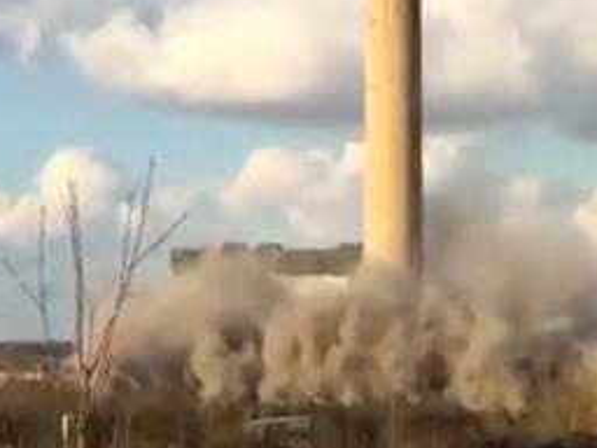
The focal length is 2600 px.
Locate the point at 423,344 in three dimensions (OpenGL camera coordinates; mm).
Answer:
(2784, -2687, -58311)

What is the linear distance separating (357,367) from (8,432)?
357 inches

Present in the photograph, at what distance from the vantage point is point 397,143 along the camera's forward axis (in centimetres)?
5812

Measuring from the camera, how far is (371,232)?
5892cm

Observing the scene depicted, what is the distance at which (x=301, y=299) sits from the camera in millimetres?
62049

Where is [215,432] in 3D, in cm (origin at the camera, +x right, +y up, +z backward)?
(-176, -445, -5580)

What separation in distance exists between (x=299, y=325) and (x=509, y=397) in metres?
5.78

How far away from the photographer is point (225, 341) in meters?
62.0

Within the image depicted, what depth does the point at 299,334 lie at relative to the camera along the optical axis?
202 feet

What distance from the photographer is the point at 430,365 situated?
5831 cm

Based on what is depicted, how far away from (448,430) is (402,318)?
10.8 feet

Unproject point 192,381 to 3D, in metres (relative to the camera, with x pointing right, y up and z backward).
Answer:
(-2.39, -3.57, -59.45)

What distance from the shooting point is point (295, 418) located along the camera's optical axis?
57107 mm

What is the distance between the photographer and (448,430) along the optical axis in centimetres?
5631

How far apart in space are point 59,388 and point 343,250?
4103cm

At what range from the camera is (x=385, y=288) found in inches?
2318
